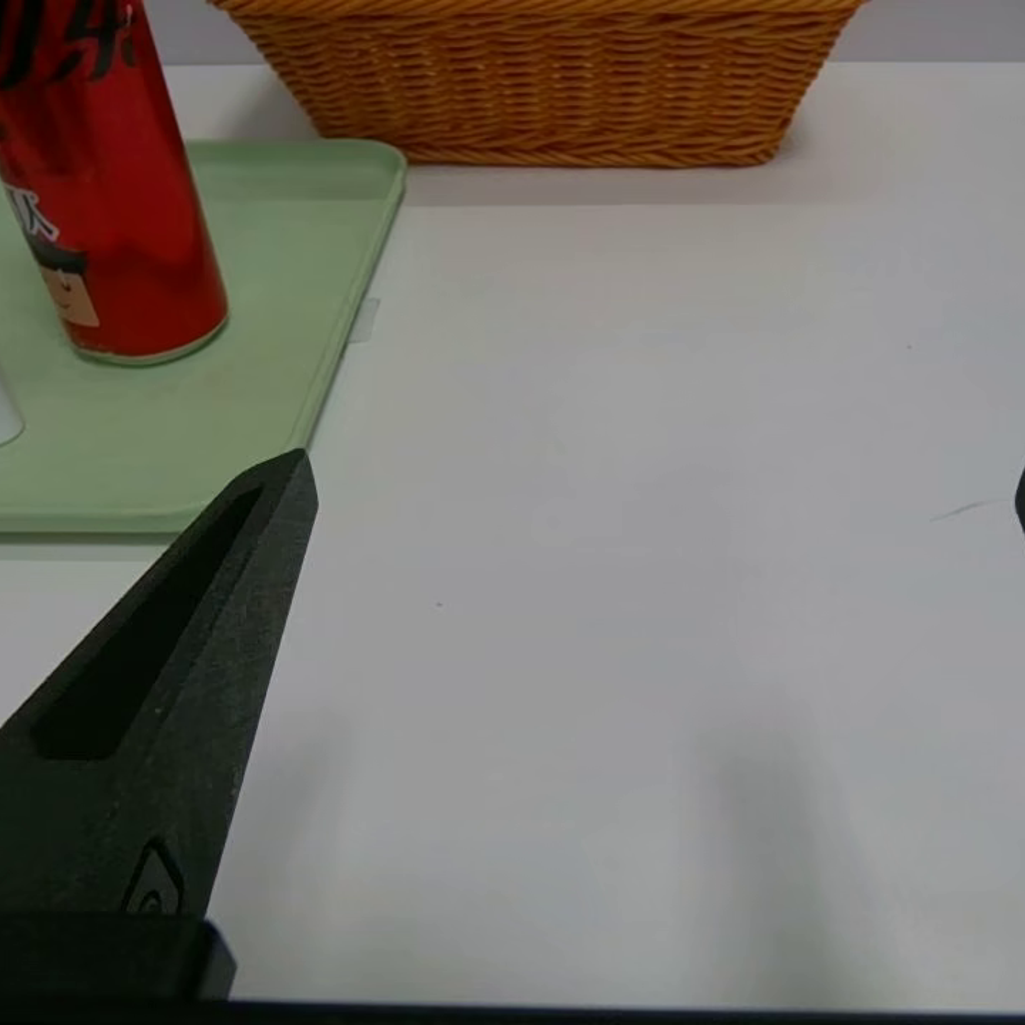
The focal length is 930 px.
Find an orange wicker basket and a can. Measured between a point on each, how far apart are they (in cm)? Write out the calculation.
Orange wicker basket: at (573, 83), depth ≈ 41.0 cm
Can: at (54, 59), depth ≈ 25.5 cm
Difference across the image ≈ 15.7 cm
Depth difference = 41.0 - 25.5 = 15.5 cm
Distance = √(difference across the image² + depth difference²) = √(15.7² + 15.5²) = 22.1 cm
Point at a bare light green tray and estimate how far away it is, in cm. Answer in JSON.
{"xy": [143, 432], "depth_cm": 29.9}
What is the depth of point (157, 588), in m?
0.090
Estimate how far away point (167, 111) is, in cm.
29.0
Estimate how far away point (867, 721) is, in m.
0.218
